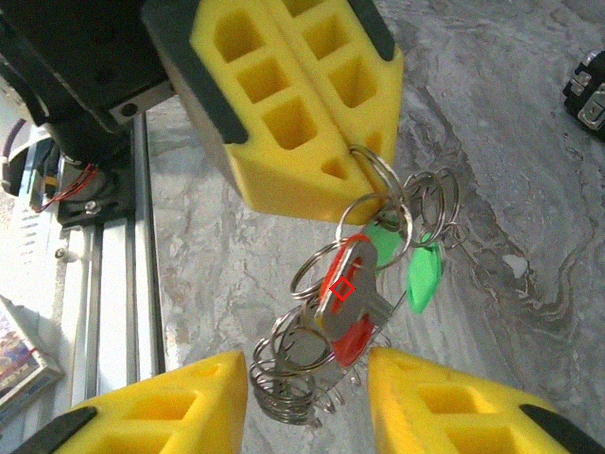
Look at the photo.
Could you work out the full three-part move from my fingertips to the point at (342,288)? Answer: Right by 0.3 inches, up by 0.9 inches and forward by 0.1 inches
